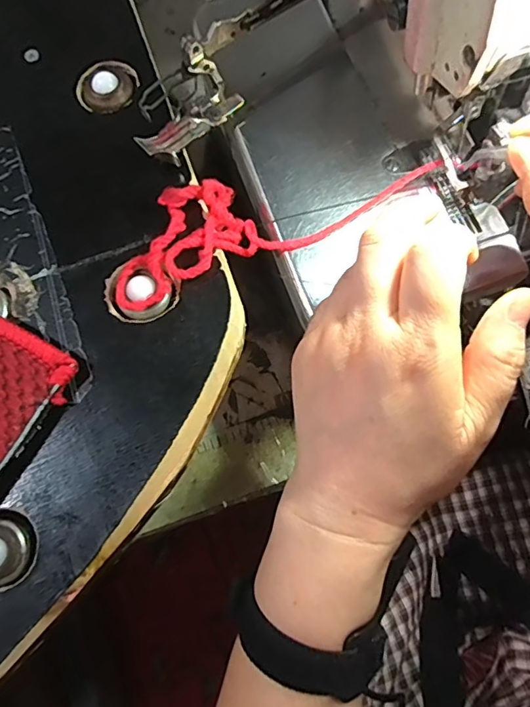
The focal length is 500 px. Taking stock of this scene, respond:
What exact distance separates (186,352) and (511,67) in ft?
0.588

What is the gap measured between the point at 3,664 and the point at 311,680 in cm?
12.7

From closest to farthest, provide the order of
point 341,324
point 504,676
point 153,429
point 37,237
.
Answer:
point 341,324, point 153,429, point 37,237, point 504,676

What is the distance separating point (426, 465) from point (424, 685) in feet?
1.168

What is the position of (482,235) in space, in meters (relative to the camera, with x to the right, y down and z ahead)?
(0.111, -0.061, 0.257)

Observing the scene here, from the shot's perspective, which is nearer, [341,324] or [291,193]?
[341,324]

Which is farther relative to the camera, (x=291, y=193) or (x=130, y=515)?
(x=291, y=193)

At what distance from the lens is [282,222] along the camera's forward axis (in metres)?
0.259

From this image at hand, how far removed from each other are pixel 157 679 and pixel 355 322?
1105 millimetres

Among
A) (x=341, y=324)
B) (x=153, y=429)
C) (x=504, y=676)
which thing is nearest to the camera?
(x=341, y=324)

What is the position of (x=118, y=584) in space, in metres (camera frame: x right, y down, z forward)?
(-0.306, 0.482, 1.050)

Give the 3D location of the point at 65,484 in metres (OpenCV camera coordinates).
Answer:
(-0.088, 0.058, 0.221)

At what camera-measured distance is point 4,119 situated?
0.275 m

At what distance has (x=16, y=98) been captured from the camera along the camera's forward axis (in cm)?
27.9

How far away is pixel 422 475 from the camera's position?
201 millimetres

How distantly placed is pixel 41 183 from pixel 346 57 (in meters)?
0.181

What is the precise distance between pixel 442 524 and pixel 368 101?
420mm

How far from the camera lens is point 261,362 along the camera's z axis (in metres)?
0.343

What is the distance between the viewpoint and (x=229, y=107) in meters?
0.266

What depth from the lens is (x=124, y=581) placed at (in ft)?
3.490

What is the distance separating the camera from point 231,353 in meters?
0.236

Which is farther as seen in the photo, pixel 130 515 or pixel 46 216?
pixel 46 216

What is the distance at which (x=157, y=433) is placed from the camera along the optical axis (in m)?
0.226
